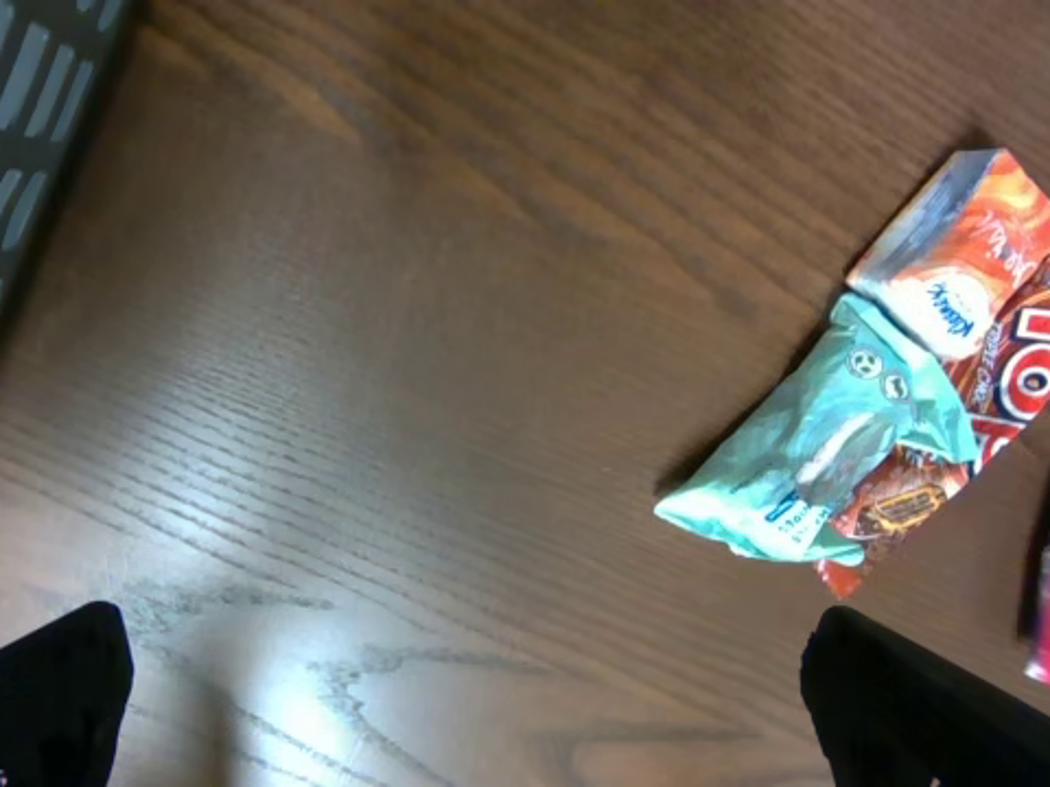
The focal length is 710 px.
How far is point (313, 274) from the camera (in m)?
0.280
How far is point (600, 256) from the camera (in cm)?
29.3
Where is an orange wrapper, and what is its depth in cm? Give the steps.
Location: (961, 250)
Edge pixels: (903, 325), (1024, 173)
Apparent span = √((1024 - 903)² + (325 - 173)²) = 194 px
Actual span ≈ 7.3 cm
Depth = focal length · actual span / apparent span = 710 · 7.3 / 194 = 26.7 cm
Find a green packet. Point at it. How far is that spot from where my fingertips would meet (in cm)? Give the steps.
Where the fingertips would meet: pixel (454, 646), depth ≈ 9.5 cm
Green packet: pixel (867, 401), depth ≈ 28.1 cm
Ahead = object depth - fingertip depth = 28.1 - 9.5 = 18.6 cm
Right of the fingertips ≈ 16.3 cm
Down from the fingertips ≈ -3.1 cm
Total distance = √(ahead² + right² + down²) = √(18.6² + 16.3² + (-3.1)²) = 24.9 cm
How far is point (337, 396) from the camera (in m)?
0.291
